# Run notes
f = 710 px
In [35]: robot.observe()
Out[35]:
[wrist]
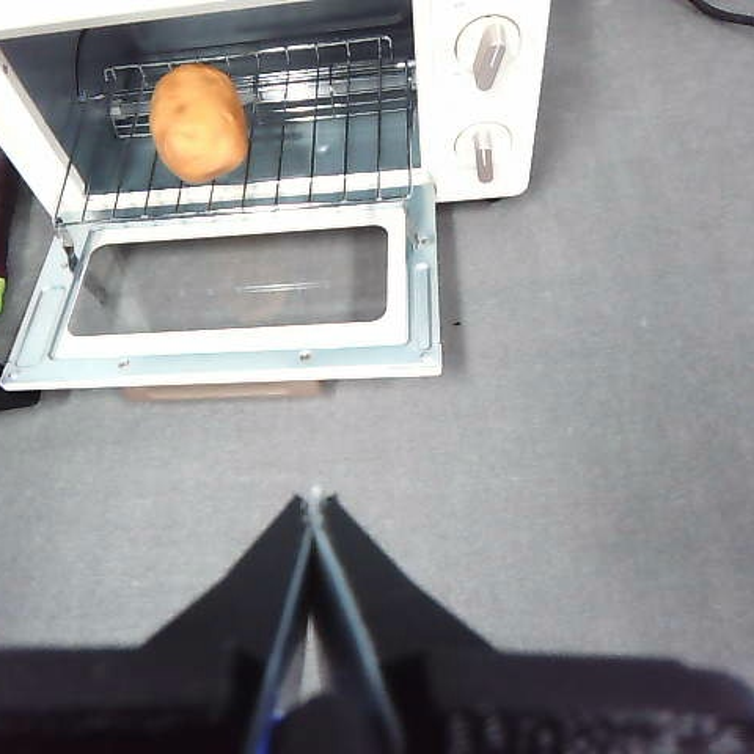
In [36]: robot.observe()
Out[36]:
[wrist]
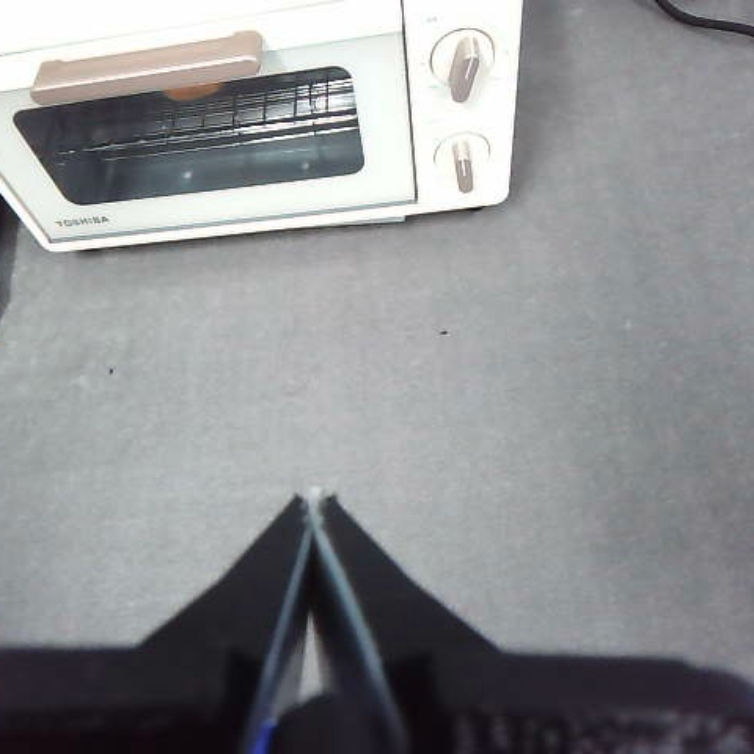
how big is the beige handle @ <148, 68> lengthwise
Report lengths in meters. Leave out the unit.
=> 0.129
